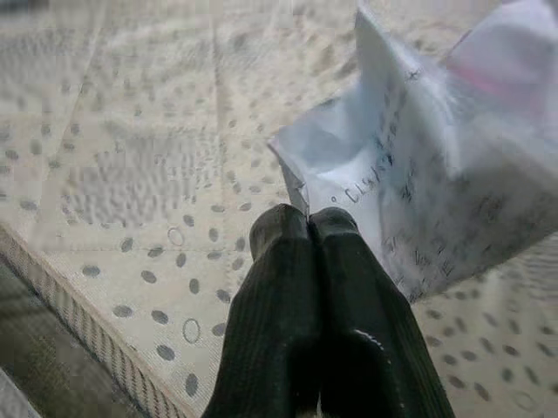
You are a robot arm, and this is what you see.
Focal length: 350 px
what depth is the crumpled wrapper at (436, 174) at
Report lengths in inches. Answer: around 3.6 inches
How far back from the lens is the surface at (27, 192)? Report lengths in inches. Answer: around 7.8 inches
